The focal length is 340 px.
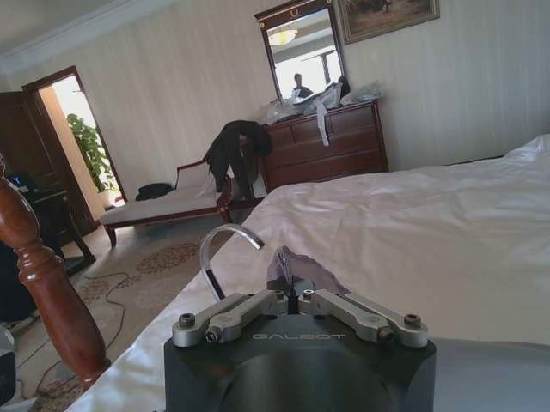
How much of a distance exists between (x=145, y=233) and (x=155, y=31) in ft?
7.404

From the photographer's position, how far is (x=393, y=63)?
121.88 inches

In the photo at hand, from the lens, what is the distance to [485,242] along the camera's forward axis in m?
0.779

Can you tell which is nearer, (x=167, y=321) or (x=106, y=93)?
(x=167, y=321)

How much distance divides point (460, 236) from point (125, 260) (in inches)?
121.33

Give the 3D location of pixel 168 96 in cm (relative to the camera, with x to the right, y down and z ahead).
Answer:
(-118.0, -127.6, 384.2)

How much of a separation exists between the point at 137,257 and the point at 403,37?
10.509 feet

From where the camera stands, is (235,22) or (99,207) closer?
(235,22)

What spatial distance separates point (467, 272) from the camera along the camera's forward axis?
0.676 m

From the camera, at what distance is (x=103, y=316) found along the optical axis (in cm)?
226.3

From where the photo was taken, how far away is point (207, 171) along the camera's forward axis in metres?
3.851

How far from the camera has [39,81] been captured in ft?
14.054

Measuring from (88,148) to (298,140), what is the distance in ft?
10.238

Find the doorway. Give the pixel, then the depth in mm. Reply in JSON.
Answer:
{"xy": [73, 130], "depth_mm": 4505}

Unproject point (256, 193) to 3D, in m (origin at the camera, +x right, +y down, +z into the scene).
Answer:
(-0.154, -0.151, 3.568)

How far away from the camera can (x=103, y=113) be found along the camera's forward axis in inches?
164.91

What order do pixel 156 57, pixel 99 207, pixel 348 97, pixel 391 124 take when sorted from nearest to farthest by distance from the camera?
pixel 348 97 < pixel 391 124 < pixel 156 57 < pixel 99 207

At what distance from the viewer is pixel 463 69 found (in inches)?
116.46
